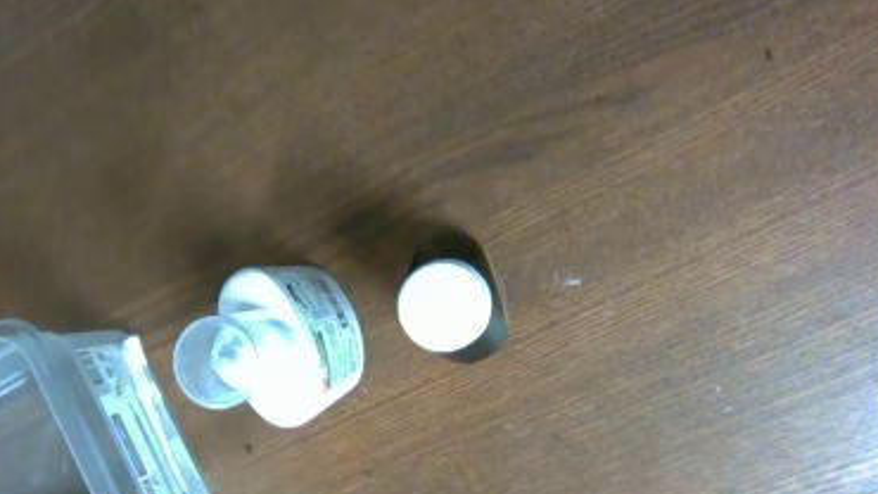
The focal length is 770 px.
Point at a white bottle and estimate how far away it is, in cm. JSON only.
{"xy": [271, 355], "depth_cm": 27.2}
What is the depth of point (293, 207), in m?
0.38
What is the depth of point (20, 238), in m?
0.42
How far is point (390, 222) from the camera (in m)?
0.37
